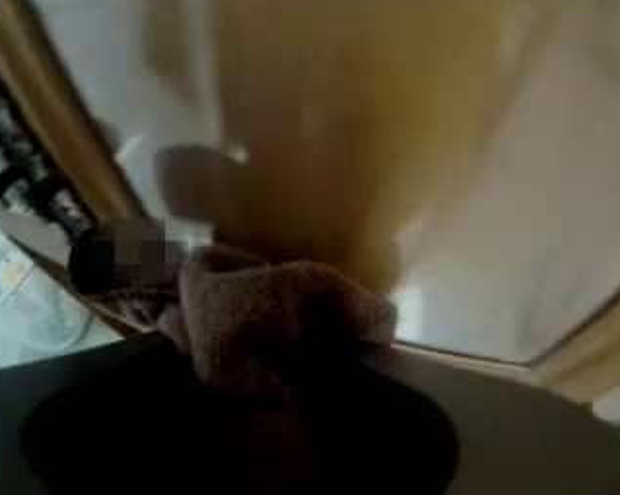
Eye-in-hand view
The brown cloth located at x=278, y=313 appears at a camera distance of 0.083 m.
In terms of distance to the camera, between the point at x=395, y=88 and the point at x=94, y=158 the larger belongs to the point at x=94, y=158.
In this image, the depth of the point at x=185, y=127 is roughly 0.064 m.
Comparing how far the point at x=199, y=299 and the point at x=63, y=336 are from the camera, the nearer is the point at x=199, y=299.
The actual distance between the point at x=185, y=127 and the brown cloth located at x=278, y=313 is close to 0.056 m.
